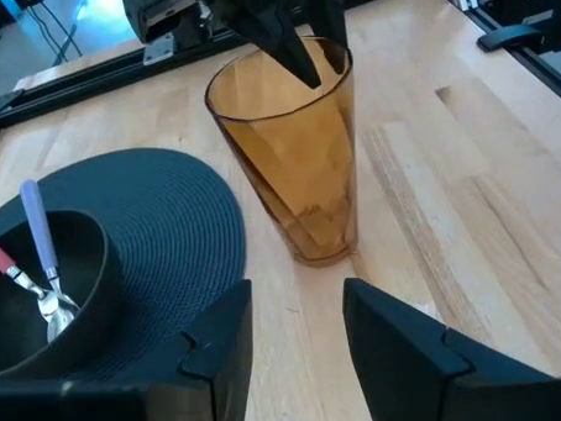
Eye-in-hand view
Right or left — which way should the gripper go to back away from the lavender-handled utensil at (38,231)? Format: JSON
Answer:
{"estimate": "right"}
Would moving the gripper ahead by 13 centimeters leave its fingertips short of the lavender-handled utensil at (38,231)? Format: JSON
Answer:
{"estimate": true}
